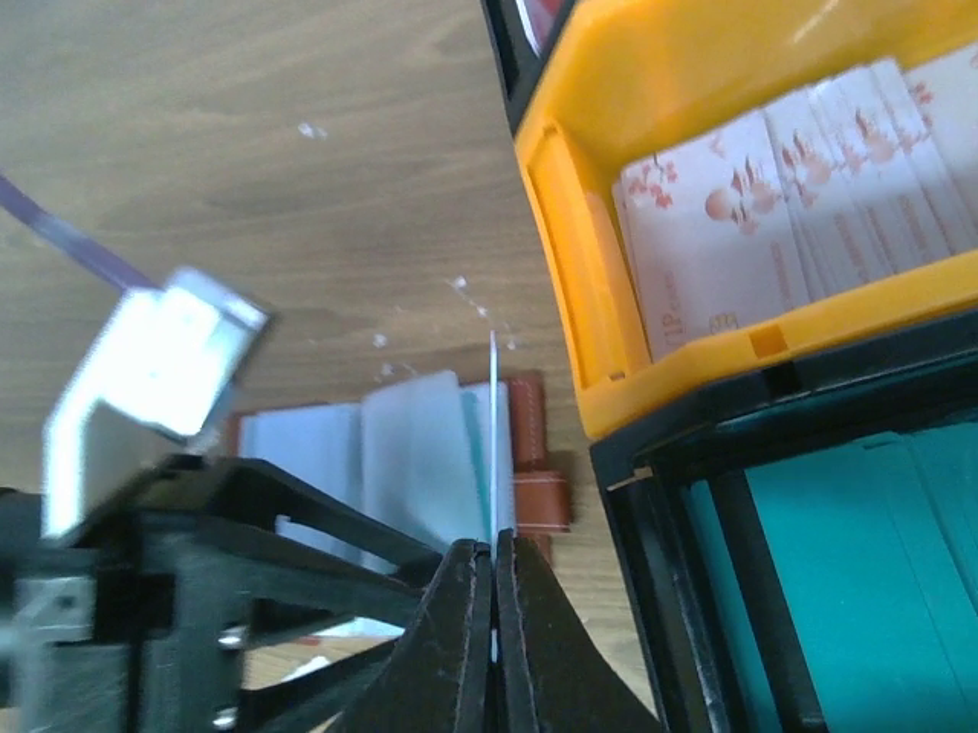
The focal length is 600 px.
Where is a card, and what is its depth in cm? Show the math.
Position in the image: (718, 266)
Edge pixels: (633, 253), (787, 214)
Size in pixels = sqrt((787 - 633)**2 + (253 - 214)**2) = 159 px
Real size ~ 5.4 cm
Distance = focal length * real size / size in pixels = 600 * 5.4 / 159 = 20.4 cm
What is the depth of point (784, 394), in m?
0.131
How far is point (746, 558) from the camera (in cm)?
18.8
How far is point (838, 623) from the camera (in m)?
0.173
